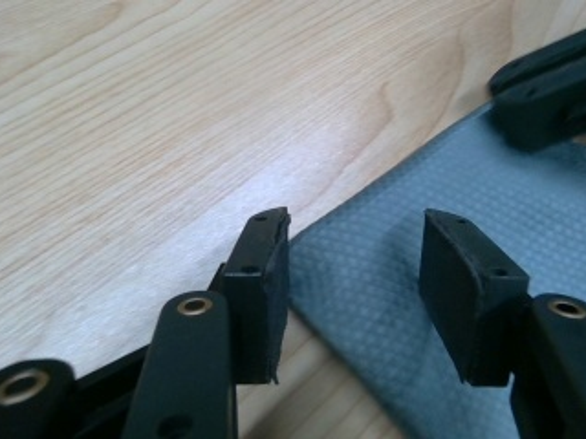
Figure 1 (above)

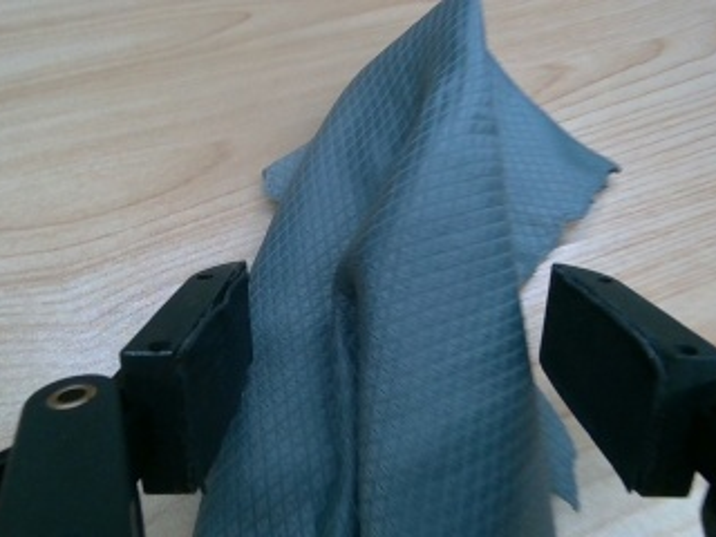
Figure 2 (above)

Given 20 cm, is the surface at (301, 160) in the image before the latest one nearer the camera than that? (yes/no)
yes
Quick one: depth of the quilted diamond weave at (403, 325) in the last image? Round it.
9 cm
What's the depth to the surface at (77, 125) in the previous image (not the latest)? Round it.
13 cm
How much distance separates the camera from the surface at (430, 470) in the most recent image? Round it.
8 cm
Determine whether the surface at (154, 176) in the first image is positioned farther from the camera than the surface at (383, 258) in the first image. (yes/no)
yes
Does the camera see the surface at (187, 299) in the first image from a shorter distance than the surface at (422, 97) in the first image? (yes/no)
yes
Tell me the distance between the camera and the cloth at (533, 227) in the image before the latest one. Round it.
11 cm
